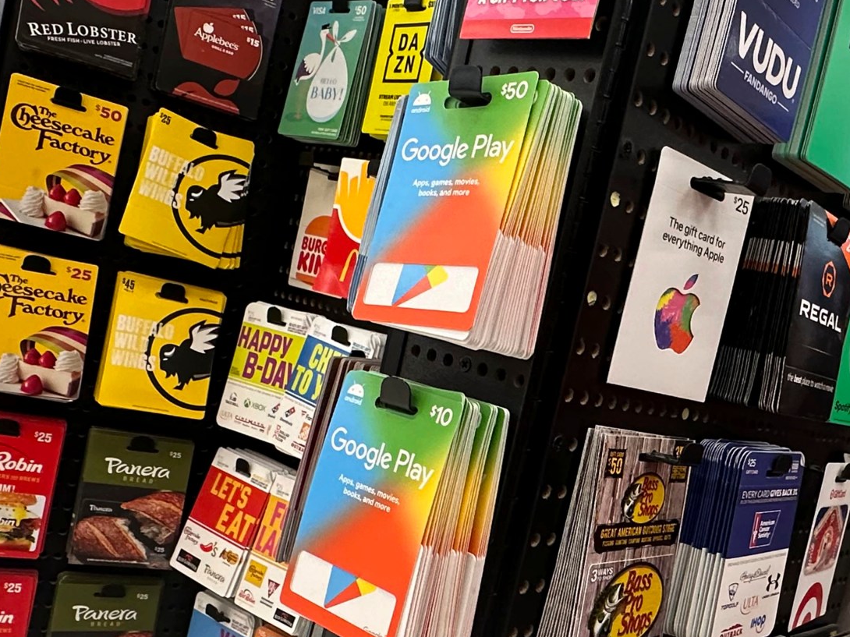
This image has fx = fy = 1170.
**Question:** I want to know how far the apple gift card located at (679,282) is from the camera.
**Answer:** Approx. 64.5 centimetres.

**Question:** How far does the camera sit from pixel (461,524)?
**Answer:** Approx. 56.9 centimetres.

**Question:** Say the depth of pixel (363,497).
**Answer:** Approx. 58.8 centimetres.

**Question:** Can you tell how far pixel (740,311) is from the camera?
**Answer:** Approx. 71.1 centimetres.

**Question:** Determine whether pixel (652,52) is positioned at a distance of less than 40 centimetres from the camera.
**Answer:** No.

